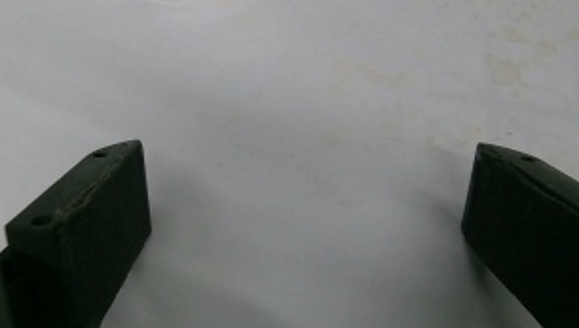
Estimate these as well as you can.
**The spot at 48,285 nearer to the lens than the spot at 156,46? Reply YES or NO.**
YES

**The spot at 401,247 nearer to the lens than the spot at 29,325? Reply YES or NO.**
NO

**The spot at 469,275 nearer to the lens than the spot at 536,25? Reply YES or NO.**
YES

**What depth does the camera see the spot at 158,93 at? Answer in cm. Round it. Spell it out.**
Twelve centimetres

